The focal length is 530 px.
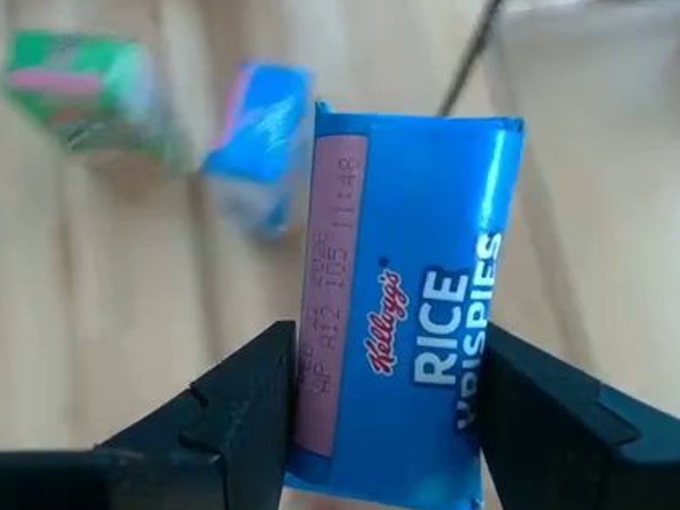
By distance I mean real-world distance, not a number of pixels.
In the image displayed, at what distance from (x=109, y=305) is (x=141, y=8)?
0.258 m

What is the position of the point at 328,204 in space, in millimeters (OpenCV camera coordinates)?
(-2, -9, 90)

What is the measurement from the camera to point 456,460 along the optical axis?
0.089 metres

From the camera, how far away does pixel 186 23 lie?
1.463ft

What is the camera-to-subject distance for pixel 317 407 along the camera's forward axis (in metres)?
0.091

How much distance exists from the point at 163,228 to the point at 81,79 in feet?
0.445

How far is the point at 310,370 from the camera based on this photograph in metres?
0.092

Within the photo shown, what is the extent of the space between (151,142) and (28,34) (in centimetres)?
9.3

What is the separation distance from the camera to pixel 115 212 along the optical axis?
40.6 cm

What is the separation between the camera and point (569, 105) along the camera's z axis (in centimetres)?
27.4

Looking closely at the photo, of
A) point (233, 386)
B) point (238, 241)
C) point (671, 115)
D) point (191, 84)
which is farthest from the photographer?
point (191, 84)

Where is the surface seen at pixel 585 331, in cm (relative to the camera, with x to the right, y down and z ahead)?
(11.6, 3.6, 24.8)

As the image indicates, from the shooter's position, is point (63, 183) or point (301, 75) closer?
point (301, 75)

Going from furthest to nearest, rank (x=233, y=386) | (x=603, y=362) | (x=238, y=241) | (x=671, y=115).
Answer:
1. (x=238, y=241)
2. (x=671, y=115)
3. (x=603, y=362)
4. (x=233, y=386)

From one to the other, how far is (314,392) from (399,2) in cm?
44.4

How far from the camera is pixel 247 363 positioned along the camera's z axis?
8.4 cm

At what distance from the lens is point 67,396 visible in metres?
0.373

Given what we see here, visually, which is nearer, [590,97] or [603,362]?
[603,362]

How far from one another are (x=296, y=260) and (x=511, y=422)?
32.6cm

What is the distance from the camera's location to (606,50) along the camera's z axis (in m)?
0.282

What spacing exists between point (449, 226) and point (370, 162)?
0.055 ft

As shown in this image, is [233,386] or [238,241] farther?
[238,241]

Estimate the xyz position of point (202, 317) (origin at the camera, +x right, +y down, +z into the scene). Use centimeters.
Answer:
(-10.2, 4.6, 38.9)
